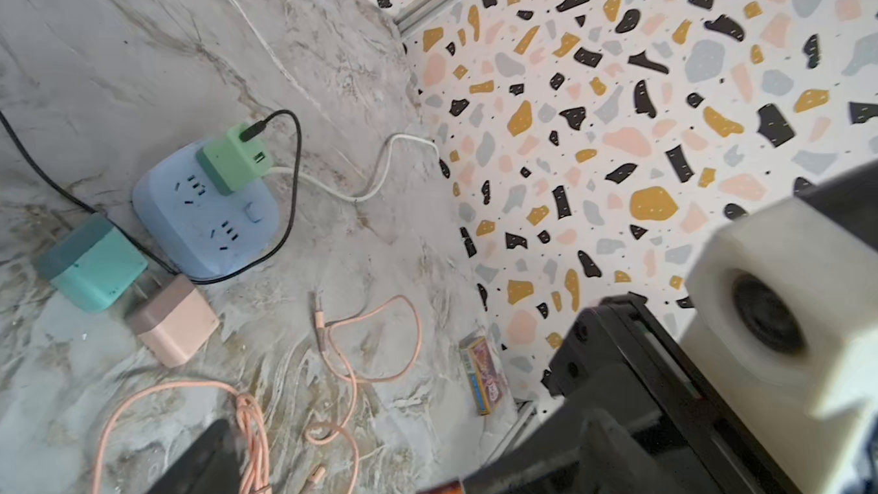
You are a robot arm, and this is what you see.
Prompt: In the photo, does the teal adapter at 92,265 appear to the left of the hand?
Response: Yes.

Prompt: What's the along-axis gap between the gripper tips and the teal adapter at 92,265?
Response: 16 cm.

Prompt: So is the green adapter at 235,162 left of the fingers, or right of them?
Response: Left.

Prompt: How far to go forward till I'm level with the green adapter at 235,162?
Response: 24 cm.

